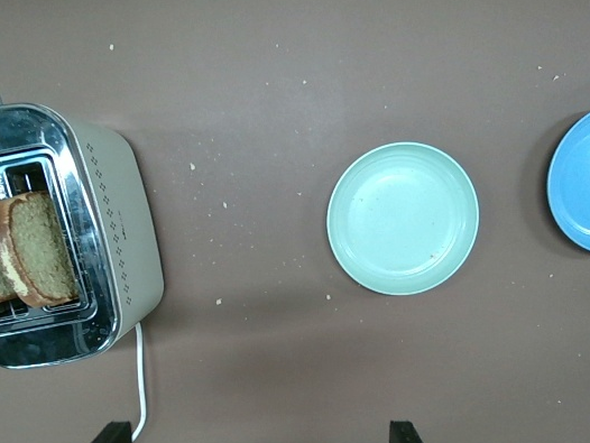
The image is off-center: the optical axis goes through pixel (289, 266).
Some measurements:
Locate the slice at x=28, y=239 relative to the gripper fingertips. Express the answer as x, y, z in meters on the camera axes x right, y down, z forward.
(-0.221, -0.086, 0.218)
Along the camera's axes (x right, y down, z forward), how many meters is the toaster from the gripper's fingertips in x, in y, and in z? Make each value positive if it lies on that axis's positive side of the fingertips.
(-0.240, -0.167, 0.225)
